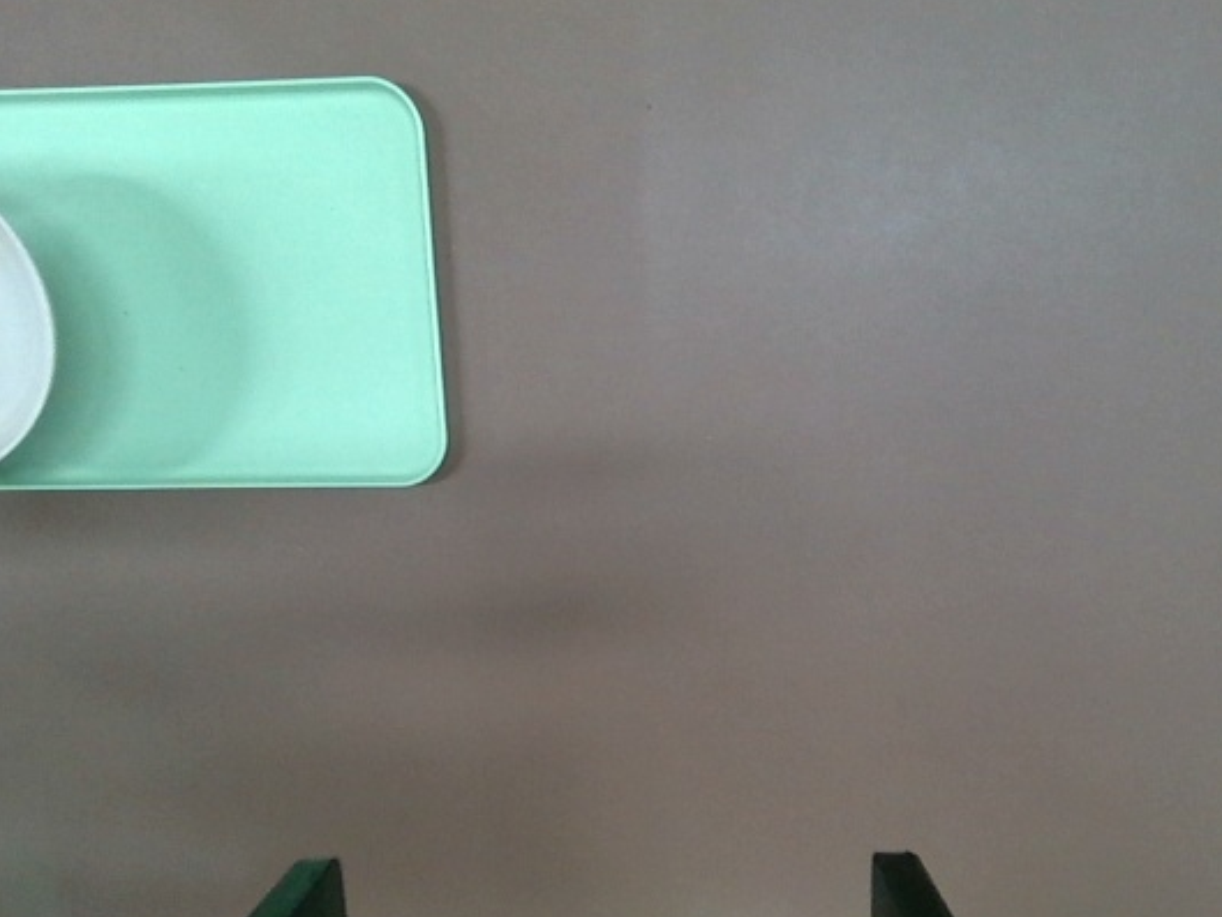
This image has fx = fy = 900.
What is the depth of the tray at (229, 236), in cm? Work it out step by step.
Physical span ~ 26.7 cm
Opposite edges: (177, 86), (192, 485)
Apparent span = sqrt((192 - 177)**2 + (485 - 86)**2) = 399 px
Depth = focal length * physical span / apparent span = 900 * 26.7 / 399 = 60.2 cm
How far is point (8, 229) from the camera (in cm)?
56.8
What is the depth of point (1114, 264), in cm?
56.7
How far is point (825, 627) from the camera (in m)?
0.64
